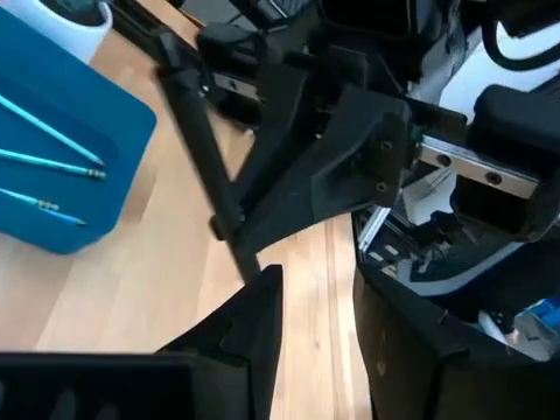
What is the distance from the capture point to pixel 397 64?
0.541 feet

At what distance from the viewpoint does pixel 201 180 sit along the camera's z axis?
124 mm

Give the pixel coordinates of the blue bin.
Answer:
(49, 204)

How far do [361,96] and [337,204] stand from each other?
4.8 cm

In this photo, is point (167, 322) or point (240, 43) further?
point (167, 322)

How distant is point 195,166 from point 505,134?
4.45 inches

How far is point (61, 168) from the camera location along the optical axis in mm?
400

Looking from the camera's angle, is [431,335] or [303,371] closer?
[431,335]

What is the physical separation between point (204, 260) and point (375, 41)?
370 mm

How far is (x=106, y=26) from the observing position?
447 millimetres

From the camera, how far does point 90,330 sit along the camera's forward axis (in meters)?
0.346

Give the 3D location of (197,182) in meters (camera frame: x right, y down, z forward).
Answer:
(-0.116, -0.039, 0.537)

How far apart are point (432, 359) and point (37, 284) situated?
1.203 ft

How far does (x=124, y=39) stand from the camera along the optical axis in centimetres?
57.4

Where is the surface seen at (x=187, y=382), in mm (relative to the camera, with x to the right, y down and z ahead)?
(-9, 16, 35)

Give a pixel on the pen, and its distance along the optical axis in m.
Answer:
(214, 163), 0.118 m

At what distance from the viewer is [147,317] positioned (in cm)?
39.0

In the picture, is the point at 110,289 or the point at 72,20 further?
the point at 72,20

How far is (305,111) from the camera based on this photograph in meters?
0.172
